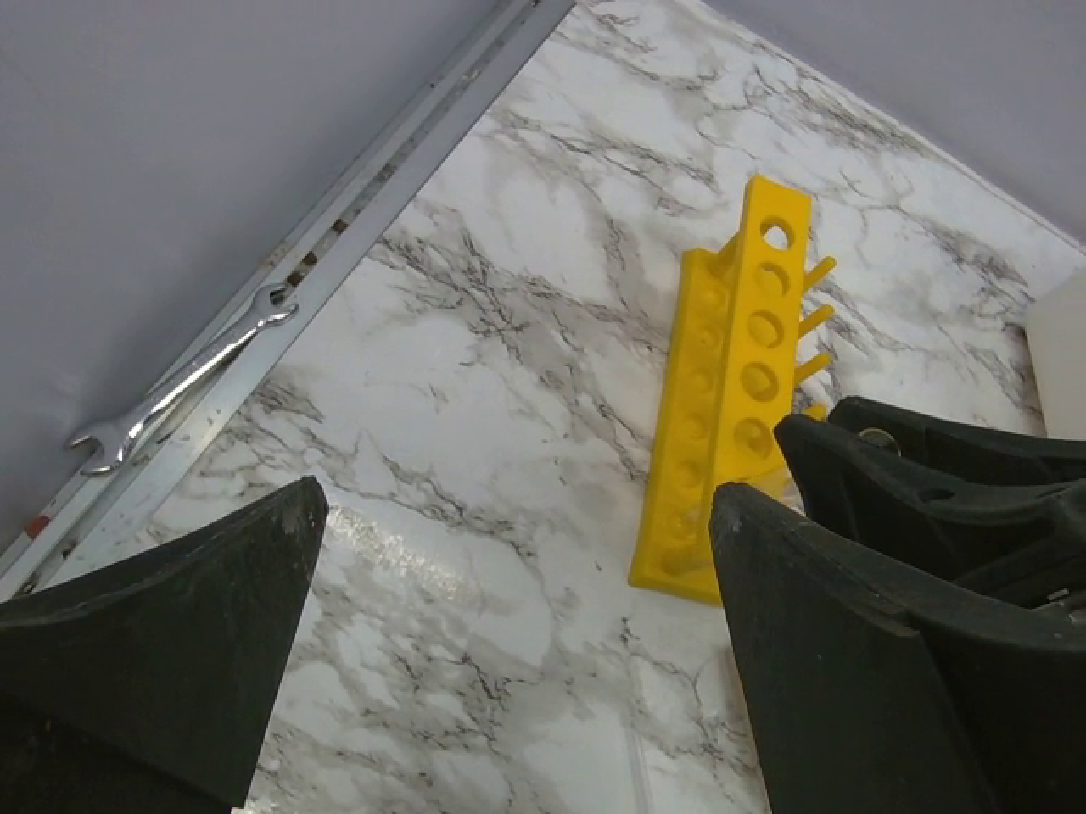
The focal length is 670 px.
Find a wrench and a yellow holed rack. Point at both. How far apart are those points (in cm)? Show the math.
Wrench: pixel (114, 436), depth ≈ 35.7 cm
Yellow holed rack: pixel (733, 377), depth ≈ 33.9 cm
Gap across the image ≈ 33.2 cm
Depth gap = 35.7 - 33.9 = 1.8 cm
Total distance = sqrt(gap across the image^2 + depth gap^2) = sqrt(33.2^2 + 1.8^2) = 33.2 cm
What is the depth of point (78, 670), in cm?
7.2
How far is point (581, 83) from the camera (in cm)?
49.8
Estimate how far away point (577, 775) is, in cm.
34.7
